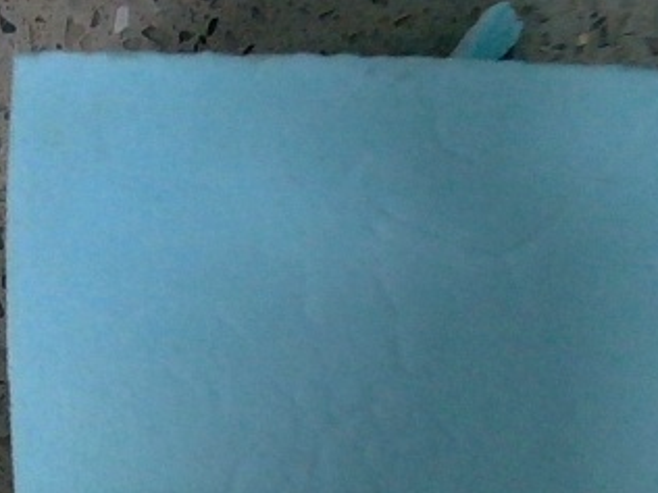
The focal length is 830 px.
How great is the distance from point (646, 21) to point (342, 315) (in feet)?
0.248

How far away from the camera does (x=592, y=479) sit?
6.6cm

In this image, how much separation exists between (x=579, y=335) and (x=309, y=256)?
2.1 centimetres

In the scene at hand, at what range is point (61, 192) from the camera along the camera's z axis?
0.058 m

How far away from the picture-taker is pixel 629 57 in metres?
0.116

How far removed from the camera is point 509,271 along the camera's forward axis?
62mm

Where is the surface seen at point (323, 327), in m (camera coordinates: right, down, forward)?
(-0.001, 0.006, 0.062)

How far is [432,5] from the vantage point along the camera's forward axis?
112 millimetres

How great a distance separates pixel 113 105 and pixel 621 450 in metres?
0.046

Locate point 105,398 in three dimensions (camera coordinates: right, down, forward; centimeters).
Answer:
(-1.7, 1.2, 6.1)

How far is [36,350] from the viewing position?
60mm

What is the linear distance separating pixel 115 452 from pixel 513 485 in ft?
0.100

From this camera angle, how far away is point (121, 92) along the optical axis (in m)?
0.058

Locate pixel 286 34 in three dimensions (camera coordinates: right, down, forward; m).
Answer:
(-0.006, -0.028, 0.110)

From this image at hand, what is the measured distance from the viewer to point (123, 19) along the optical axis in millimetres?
107

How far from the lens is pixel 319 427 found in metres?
0.063
